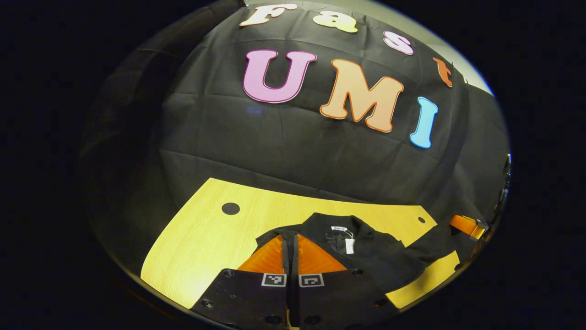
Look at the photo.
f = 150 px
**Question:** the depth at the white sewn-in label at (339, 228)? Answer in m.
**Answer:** 0.355 m

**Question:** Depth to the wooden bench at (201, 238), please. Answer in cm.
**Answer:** 23.4 cm

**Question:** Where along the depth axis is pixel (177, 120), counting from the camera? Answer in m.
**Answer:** 0.502 m

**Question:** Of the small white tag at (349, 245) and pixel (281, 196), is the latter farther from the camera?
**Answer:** yes

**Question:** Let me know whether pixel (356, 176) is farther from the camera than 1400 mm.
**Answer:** no

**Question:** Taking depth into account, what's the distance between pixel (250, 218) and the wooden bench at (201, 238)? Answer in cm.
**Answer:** 14.1 cm

